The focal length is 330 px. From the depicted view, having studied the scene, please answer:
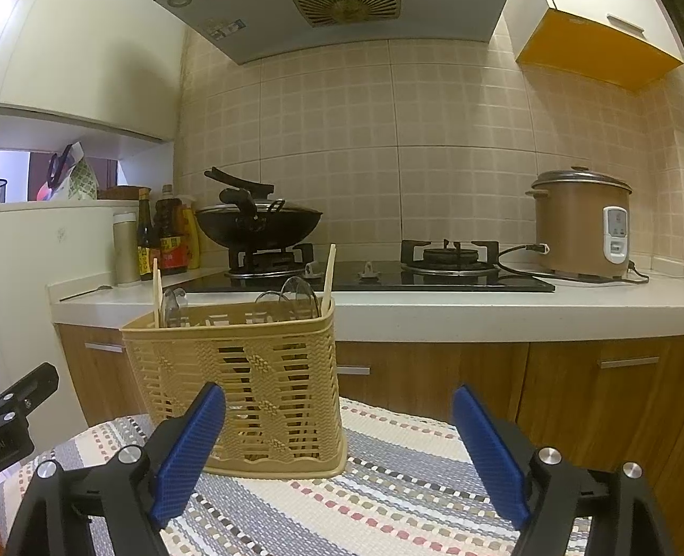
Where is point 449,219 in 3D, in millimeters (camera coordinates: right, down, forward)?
(324, -181, 946)

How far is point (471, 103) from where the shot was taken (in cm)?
87.4

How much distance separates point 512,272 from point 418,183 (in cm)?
45.4

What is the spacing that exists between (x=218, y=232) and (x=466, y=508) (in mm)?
683

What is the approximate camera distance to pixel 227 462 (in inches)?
9.66

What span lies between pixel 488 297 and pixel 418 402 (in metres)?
0.180

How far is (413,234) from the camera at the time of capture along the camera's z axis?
97.3cm

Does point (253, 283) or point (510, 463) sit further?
point (253, 283)

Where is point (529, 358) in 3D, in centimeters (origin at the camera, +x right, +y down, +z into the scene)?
(26.7, 11.0, 40.1)

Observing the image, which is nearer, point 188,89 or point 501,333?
point 501,333

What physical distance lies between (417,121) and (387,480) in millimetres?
967

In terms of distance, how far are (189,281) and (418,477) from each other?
0.613 m

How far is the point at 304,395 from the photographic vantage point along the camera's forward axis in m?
0.234

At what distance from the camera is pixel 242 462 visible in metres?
0.245

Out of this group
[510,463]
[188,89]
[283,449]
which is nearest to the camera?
[510,463]

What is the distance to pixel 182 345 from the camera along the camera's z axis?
227 millimetres

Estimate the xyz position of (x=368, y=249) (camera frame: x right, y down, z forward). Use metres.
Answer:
(0.082, -0.090, 1.005)

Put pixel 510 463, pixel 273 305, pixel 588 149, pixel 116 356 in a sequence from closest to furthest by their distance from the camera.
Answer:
pixel 510 463 < pixel 273 305 < pixel 116 356 < pixel 588 149

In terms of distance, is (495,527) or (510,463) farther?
(495,527)

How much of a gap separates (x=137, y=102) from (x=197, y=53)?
1.243ft

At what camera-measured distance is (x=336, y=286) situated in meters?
0.519

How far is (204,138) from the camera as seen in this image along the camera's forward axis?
3.454 feet

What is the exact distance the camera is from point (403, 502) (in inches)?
8.16
